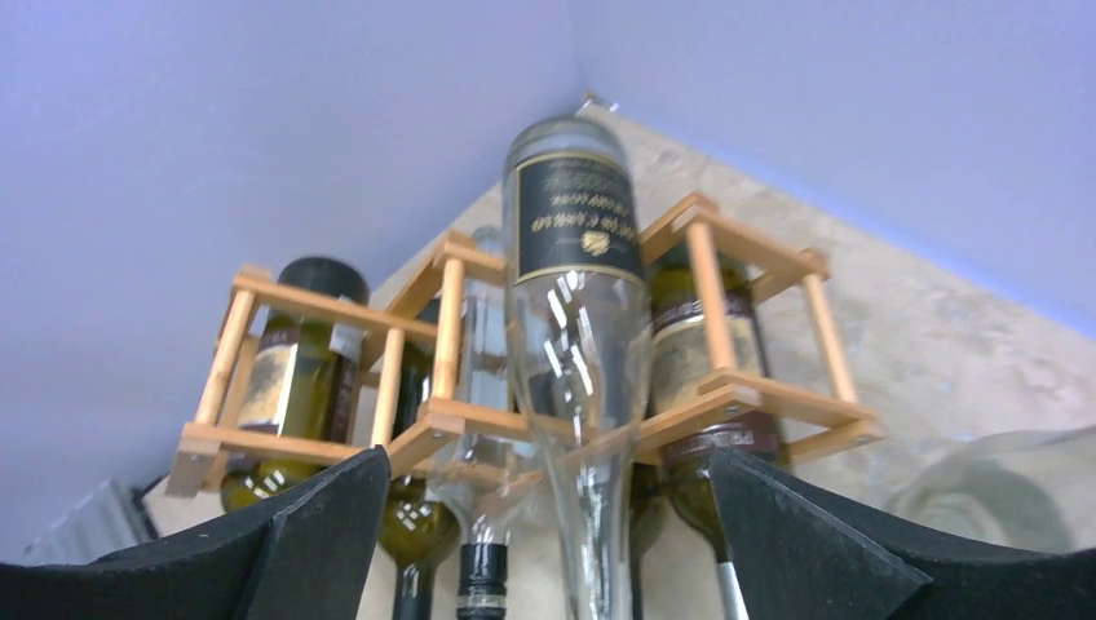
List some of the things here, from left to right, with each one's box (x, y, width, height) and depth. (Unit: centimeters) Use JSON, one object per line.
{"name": "wooden wine rack", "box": [167, 192, 716, 305], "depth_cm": 42.9}
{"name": "green wine bottle", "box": [220, 257, 148, 255], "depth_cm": 39.6}
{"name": "green wine bottle", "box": [379, 300, 81, 320], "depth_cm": 40.5}
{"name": "clear glass bottle", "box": [428, 226, 111, 394], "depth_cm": 35.1}
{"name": "clear glass bottle", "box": [503, 118, 148, 502], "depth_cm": 28.8}
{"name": "green wine bottle", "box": [629, 464, 38, 156], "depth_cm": 38.3}
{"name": "green wine bottle", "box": [651, 244, 137, 375], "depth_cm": 34.0}

